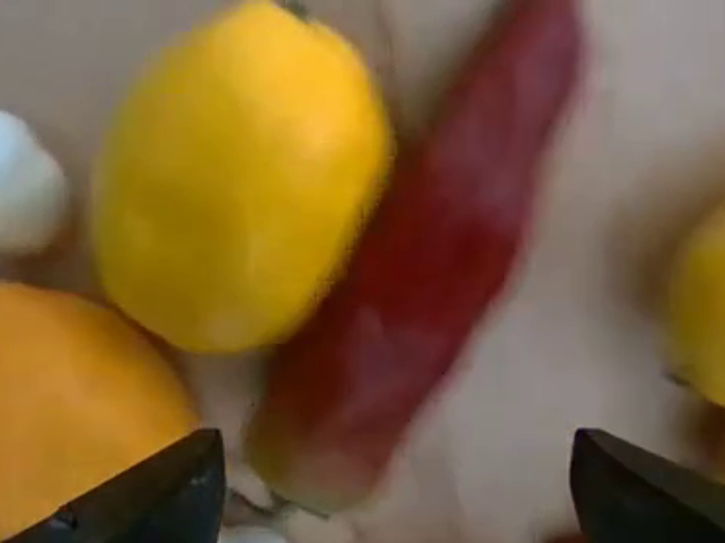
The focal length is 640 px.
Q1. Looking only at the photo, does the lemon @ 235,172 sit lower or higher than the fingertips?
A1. Higher

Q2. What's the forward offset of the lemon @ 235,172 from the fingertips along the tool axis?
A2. Roughly 12 millimeters

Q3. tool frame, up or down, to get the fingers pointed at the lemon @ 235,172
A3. Up

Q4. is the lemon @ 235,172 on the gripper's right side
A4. No

